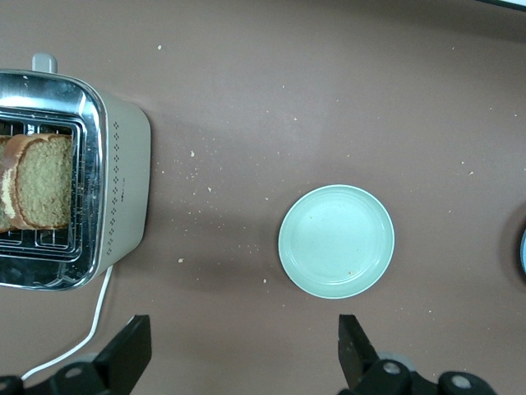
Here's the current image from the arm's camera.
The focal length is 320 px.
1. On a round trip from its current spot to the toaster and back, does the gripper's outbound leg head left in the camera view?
yes
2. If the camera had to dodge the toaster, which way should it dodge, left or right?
right
